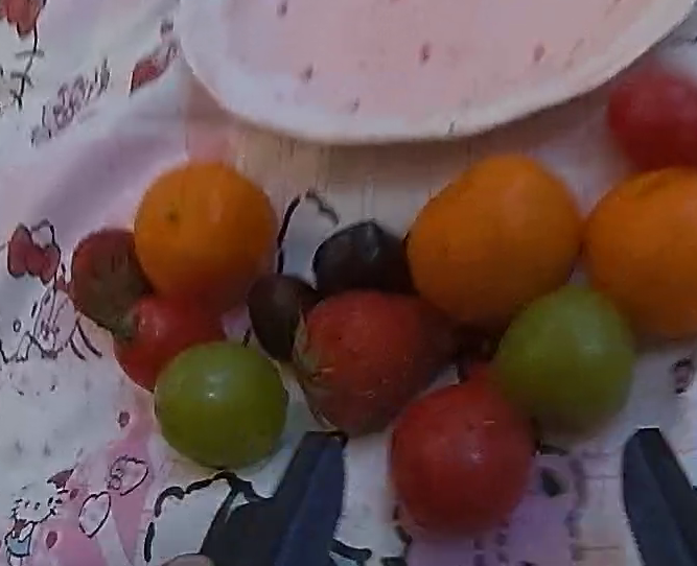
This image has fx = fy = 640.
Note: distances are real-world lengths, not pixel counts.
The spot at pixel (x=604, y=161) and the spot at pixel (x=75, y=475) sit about 0.180 m from each other.
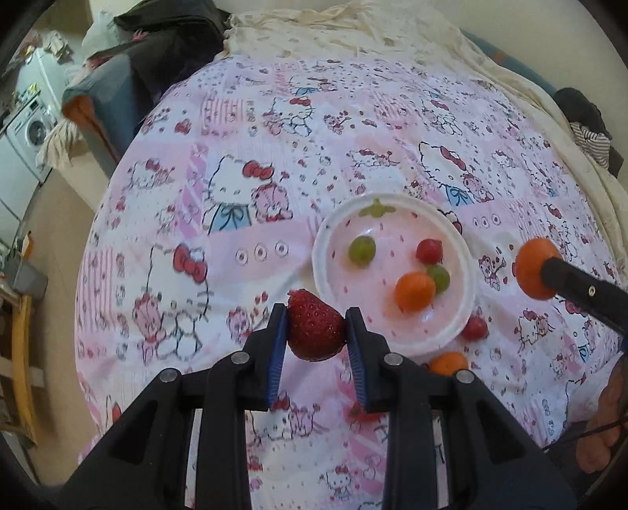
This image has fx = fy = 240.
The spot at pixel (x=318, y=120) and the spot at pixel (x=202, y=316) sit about 0.358 m from each other.
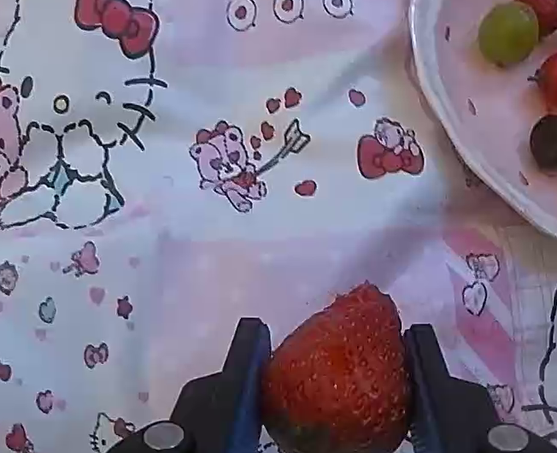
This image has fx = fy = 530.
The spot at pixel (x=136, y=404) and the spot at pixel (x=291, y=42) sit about 0.165 m from each other.
